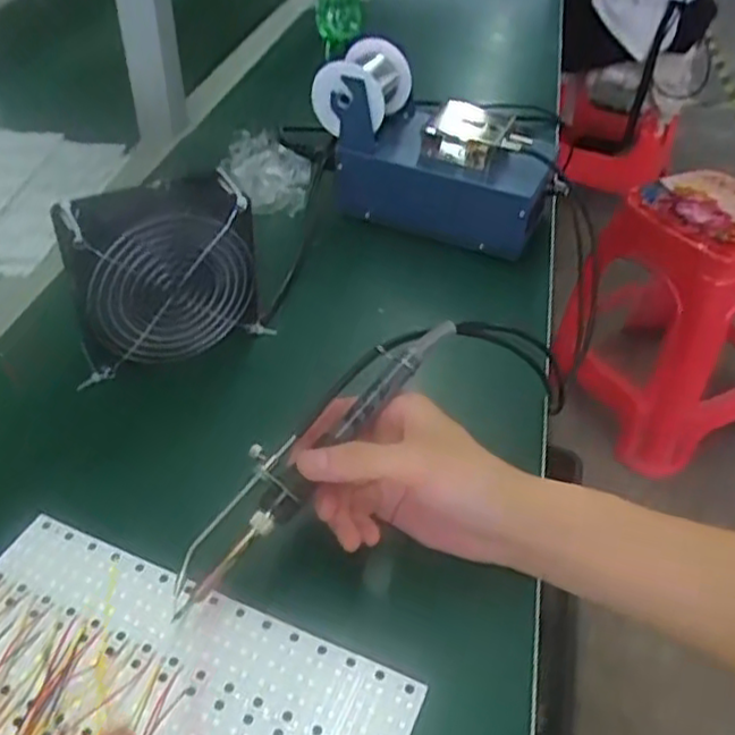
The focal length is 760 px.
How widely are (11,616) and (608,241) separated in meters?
1.183

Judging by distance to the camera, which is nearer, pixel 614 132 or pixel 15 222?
pixel 15 222

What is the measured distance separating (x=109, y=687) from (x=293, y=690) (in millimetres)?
88

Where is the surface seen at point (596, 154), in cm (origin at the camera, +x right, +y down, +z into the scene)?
(58.4, -54.3, 193.6)

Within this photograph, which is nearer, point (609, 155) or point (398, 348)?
point (398, 348)

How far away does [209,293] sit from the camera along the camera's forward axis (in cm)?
52.1

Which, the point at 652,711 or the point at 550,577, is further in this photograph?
the point at 652,711

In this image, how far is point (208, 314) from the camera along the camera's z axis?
529 mm

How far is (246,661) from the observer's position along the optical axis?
0.378 m

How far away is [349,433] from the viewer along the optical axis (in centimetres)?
40.6

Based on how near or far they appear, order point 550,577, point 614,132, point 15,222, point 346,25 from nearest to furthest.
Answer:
point 550,577, point 15,222, point 346,25, point 614,132

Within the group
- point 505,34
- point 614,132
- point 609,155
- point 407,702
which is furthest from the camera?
point 614,132

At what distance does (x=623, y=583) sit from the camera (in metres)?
0.391

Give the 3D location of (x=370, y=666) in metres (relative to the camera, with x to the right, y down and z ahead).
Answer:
(0.001, 0.149, 0.378)

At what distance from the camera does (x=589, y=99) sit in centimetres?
214.1

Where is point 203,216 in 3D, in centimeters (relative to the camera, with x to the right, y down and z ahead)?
(-10.5, -9.7, 48.7)

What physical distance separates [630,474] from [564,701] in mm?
567

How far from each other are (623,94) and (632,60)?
187 mm

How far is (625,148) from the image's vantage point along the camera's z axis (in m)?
2.024

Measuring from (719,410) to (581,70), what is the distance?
39.14 inches

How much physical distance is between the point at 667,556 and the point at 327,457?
0.181m

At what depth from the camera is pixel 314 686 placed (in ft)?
1.213

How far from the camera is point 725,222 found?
138.9 centimetres
